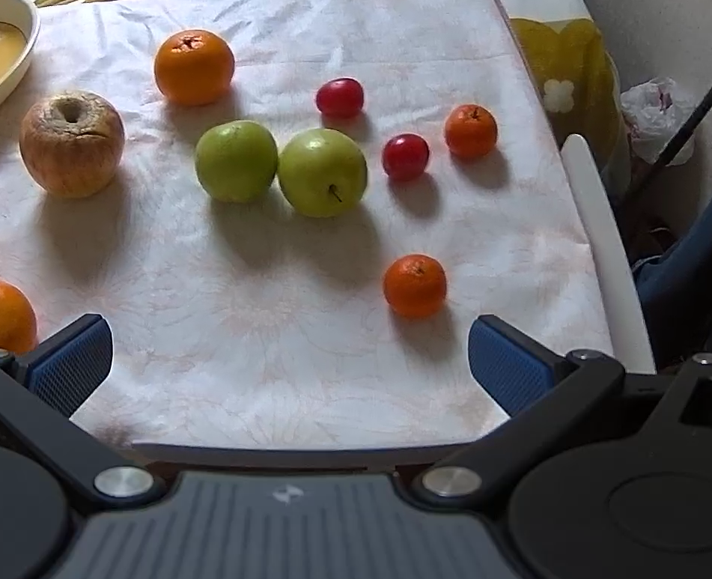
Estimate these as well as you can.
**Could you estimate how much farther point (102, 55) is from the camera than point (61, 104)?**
10.1 cm

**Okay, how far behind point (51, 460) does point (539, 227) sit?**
29.3 cm

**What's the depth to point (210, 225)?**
34.3 cm

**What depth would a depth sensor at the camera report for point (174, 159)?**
36.3 cm

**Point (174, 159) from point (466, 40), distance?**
26.6 cm

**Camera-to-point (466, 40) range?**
43.9 cm

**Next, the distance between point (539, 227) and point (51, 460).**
33.9 cm

